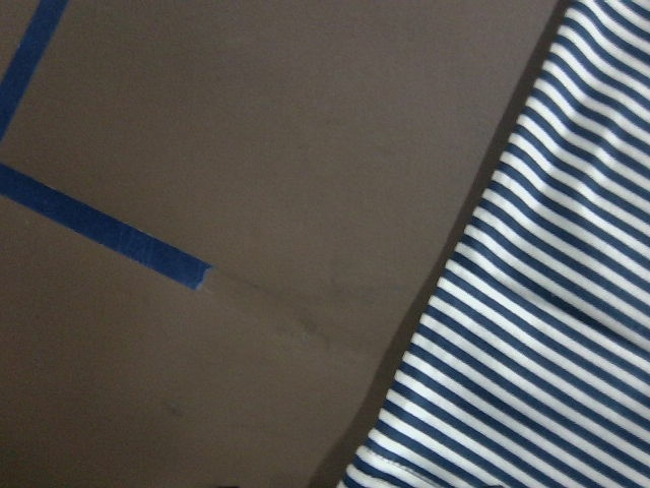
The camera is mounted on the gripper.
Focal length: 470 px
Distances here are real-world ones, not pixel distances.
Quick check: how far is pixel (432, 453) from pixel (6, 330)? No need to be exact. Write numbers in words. Fifteen centimetres
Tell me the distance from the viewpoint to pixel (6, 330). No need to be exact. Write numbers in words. Seventeen centimetres
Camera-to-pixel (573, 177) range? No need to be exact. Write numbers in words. Sixteen centimetres
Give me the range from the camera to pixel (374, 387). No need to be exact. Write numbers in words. Sixteen centimetres
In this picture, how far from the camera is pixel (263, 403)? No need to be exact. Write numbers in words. Seventeen centimetres
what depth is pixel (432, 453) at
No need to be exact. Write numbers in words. Sixteen centimetres
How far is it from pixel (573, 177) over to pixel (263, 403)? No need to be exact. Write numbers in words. Thirteen centimetres
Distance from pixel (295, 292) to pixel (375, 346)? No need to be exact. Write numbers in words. Three centimetres
